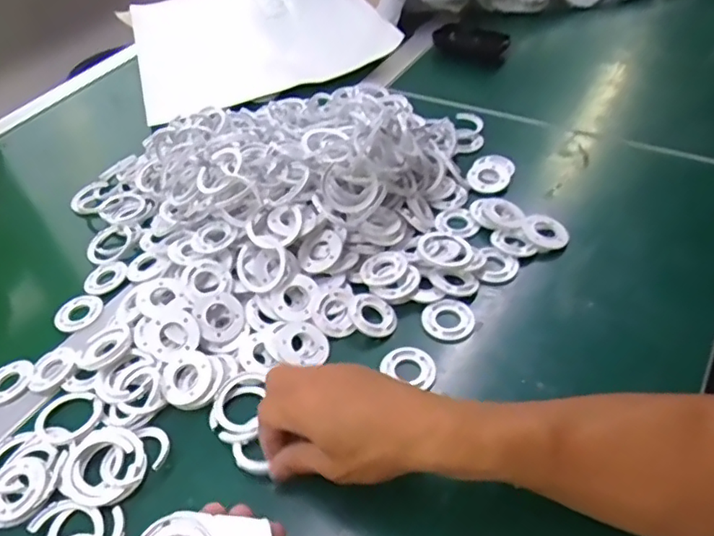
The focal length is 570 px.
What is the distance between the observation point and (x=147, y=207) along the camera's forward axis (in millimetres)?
635

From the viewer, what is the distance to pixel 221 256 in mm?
520

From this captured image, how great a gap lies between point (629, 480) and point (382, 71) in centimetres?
79.3

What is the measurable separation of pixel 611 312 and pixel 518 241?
4.13 inches

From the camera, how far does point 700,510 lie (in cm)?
33.6

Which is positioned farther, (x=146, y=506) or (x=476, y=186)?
(x=476, y=186)

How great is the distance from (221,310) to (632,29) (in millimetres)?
838

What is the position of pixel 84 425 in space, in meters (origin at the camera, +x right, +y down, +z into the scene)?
(-0.214, 0.123, 0.441)

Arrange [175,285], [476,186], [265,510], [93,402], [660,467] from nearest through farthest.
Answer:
[660,467]
[265,510]
[93,402]
[175,285]
[476,186]

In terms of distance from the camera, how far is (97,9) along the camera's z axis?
7.160ft

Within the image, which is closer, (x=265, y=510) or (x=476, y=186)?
(x=265, y=510)

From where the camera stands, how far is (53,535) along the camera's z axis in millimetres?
385

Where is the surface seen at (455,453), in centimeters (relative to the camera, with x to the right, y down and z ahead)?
(5.8, 10.8, 33.6)

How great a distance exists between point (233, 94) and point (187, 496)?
81.8cm

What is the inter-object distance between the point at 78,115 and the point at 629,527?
844mm

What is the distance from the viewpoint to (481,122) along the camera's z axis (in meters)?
0.693

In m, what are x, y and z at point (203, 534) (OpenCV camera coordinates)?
(-0.092, 0.159, 0.338)

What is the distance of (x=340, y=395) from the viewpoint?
1.144ft

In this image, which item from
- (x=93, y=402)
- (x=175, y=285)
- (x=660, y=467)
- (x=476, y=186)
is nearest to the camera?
(x=660, y=467)

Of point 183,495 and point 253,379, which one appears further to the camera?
point 253,379

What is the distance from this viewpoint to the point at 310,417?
1.152 feet

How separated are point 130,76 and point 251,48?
0.274 metres

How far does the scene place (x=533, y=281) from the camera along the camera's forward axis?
20.69 inches
